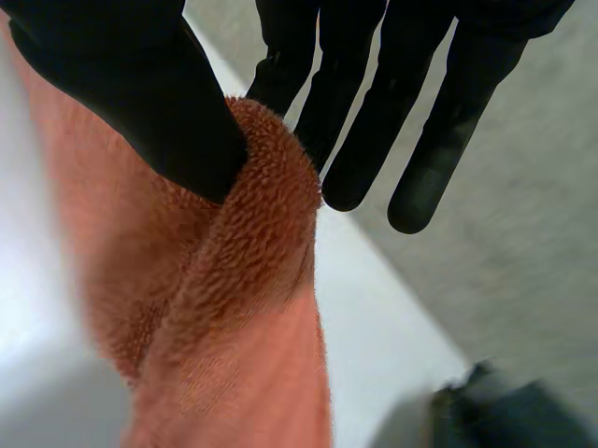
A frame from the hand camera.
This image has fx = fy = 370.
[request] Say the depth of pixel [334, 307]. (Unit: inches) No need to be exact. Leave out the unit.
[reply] 19
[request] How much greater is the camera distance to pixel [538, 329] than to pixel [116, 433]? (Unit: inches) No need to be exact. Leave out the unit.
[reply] 15
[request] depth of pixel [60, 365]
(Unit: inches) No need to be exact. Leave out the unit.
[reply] 9
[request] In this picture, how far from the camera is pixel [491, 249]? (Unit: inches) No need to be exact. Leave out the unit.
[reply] 24
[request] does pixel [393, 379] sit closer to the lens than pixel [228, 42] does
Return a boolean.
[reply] true
